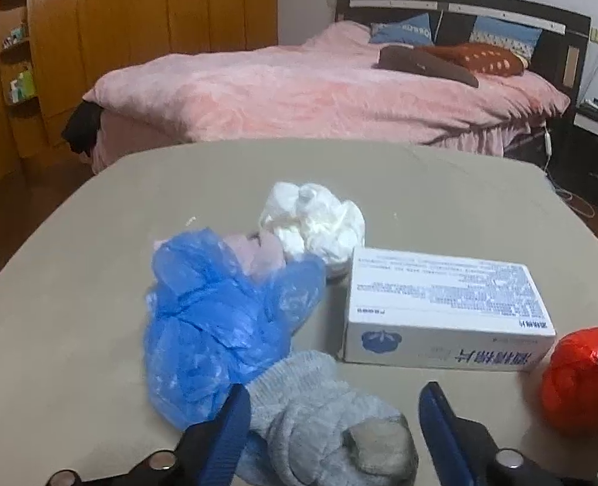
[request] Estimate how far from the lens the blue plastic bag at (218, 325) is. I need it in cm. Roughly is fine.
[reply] 14 cm
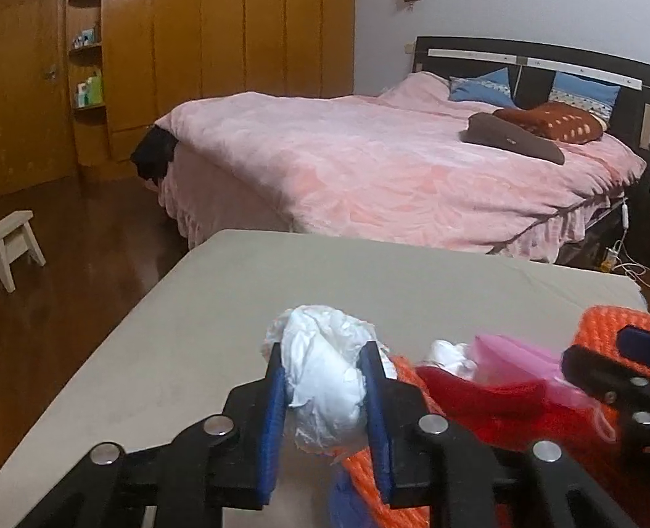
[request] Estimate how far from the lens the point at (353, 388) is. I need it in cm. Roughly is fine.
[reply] 10 cm
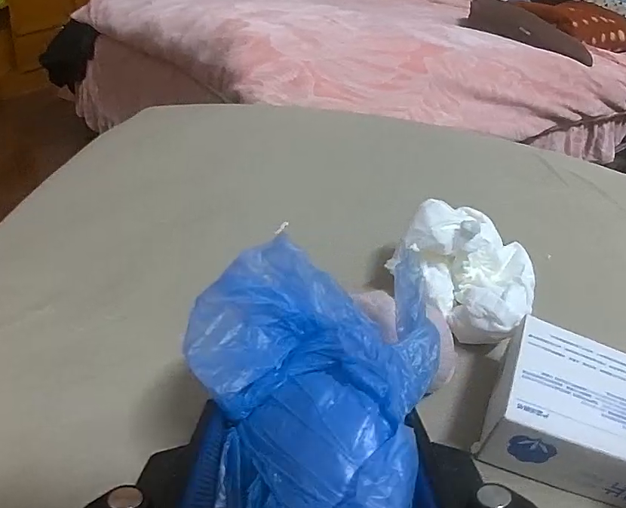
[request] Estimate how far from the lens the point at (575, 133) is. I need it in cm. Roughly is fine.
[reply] 87 cm
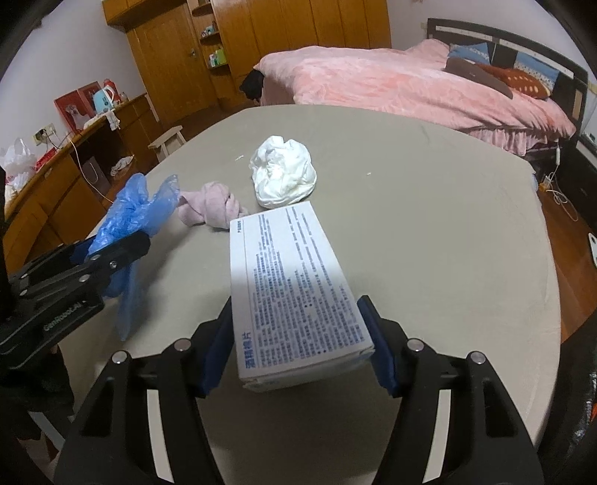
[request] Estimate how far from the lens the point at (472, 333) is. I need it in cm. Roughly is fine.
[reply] 10 cm
